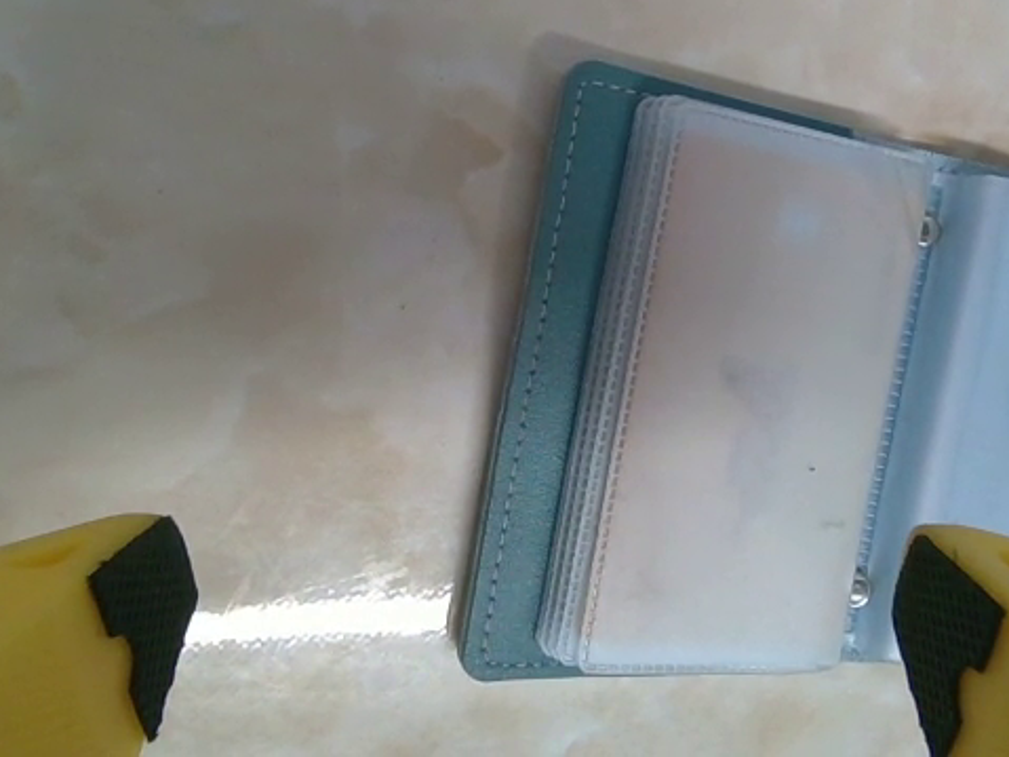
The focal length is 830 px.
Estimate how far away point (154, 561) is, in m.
0.087
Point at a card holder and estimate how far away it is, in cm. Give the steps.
Location: (807, 340)
Opposite edges: (812, 666), (915, 149)
Size in the image = sqrt((915 - 812)**2 + (666 - 149)**2) = 527 px
Real size ~ 9.6 cm
Distance = focal length * real size / size in the image = 830 * 9.6 / 527 = 15.1 cm
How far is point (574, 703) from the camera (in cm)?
15.1
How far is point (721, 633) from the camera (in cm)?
14.3
